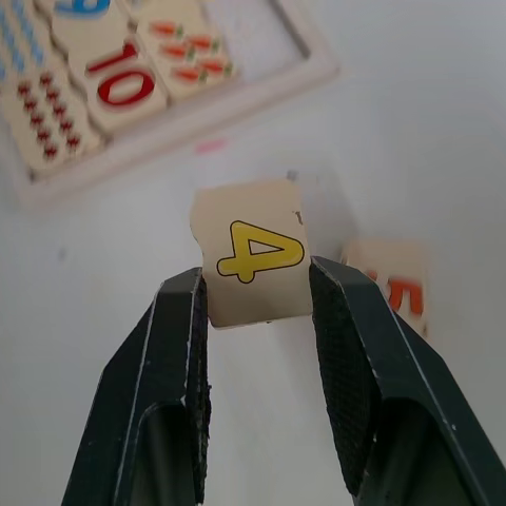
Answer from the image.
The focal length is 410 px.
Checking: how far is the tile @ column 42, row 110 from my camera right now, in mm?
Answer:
approx. 147 mm
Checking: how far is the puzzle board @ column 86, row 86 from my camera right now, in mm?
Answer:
approx. 150 mm
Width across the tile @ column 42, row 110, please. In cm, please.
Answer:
approx. 2.7 cm
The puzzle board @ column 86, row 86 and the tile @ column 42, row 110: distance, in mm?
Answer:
approx. 18 mm
